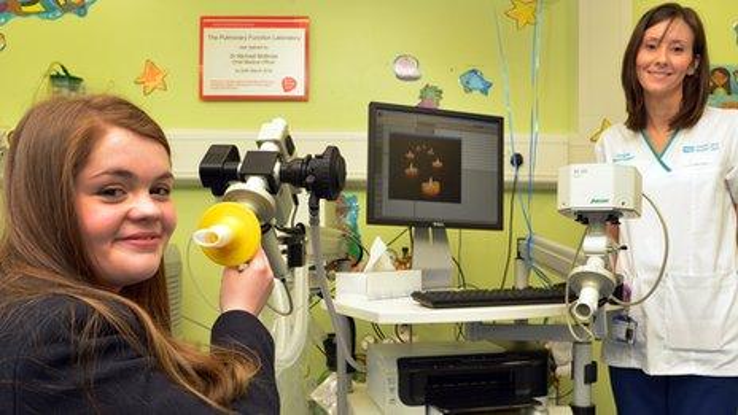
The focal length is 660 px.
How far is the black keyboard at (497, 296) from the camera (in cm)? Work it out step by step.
Opposite edges: (415, 300), (565, 291)
Physical size ≈ 30.8 cm
Size in the image = √((565 - 415)² + (300 - 291)²) = 150 px
Distance from the camera = focal length × physical size / size in the image = 660 × 30.8 / 150 = 135.5 cm
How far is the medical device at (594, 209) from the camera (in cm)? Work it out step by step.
Opposite edges: (585, 163), (585, 321)
Physical size ≈ 29.4 cm
Size in the image = 321 - 163 = 158 px
Distance from the camera = focal length × physical size / size in the image = 660 × 29.4 / 158 = 122.8 cm
